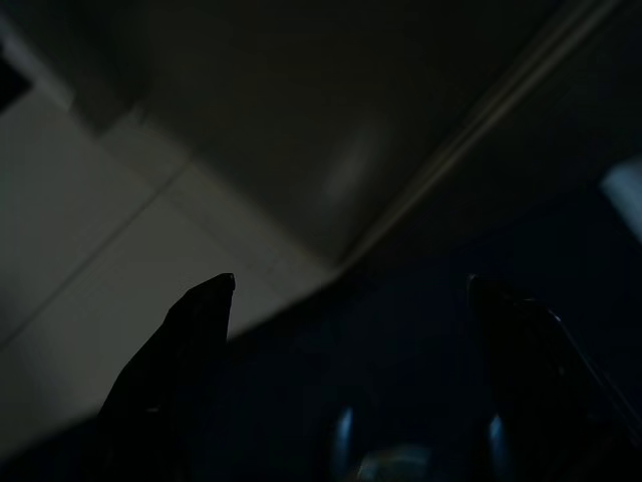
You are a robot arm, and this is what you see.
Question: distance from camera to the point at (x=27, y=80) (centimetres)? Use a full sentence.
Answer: From where the picture was taken, the point at (x=27, y=80) is about 101.7 cm away.

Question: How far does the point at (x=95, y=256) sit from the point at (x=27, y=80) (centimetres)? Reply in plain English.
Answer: Straight-line distance, the point at (x=27, y=80) to the point at (x=95, y=256): 49.4 cm.

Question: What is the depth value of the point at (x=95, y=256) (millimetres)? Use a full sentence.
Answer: Looking through the camera, the point at (x=95, y=256) is about 910 mm away.

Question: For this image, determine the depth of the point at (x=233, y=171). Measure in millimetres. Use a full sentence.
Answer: The point at (x=233, y=171) sits 854 mm from the camera.

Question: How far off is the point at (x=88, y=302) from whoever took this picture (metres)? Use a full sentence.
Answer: The depth of the point at (x=88, y=302) is 0.882 m.

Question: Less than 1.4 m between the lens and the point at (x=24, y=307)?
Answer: Yes

